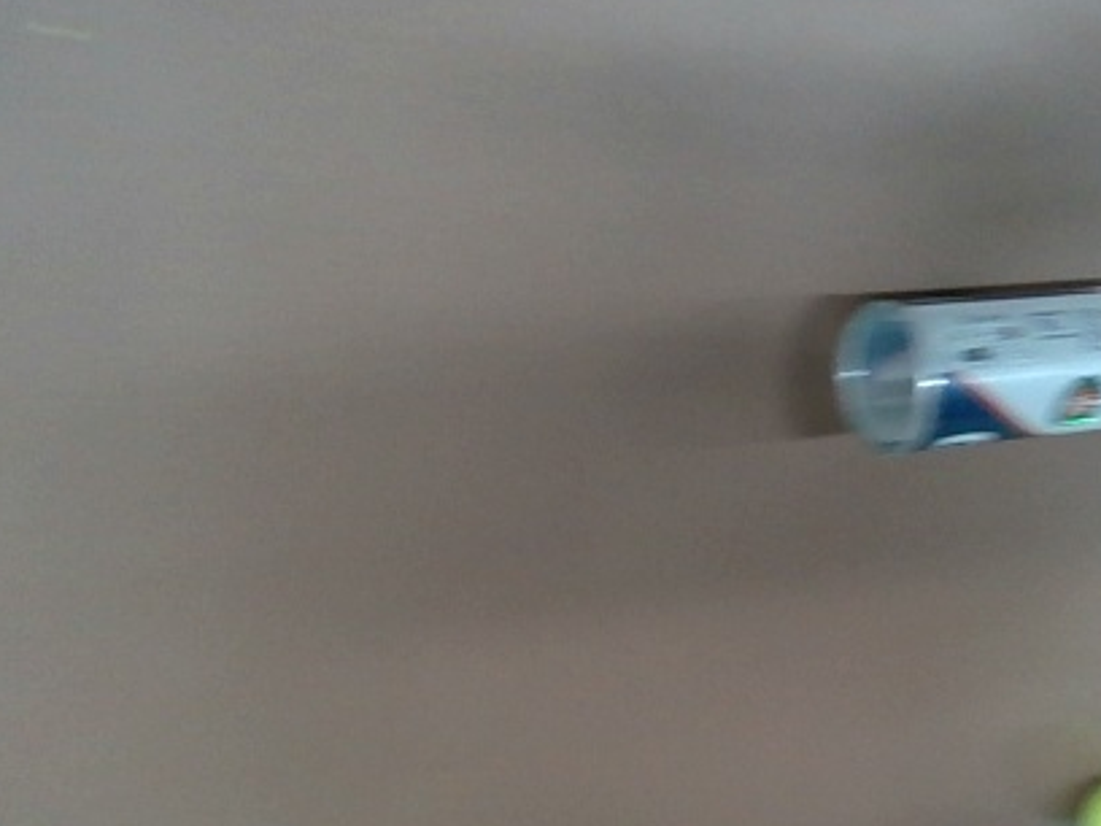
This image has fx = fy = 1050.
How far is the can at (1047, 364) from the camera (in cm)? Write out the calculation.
True size ≈ 7.6 cm
Opposite edges: (1039, 286), (1055, 433)
Size in pixels = √((1055 - 1039)² + (433 - 286)²) = 148 px
Distance = focal length · true size / size in pixels = 1050 · 7.6 / 148 = 53.9 cm
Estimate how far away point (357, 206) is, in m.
0.43
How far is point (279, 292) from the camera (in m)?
0.43
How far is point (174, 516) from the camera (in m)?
0.45
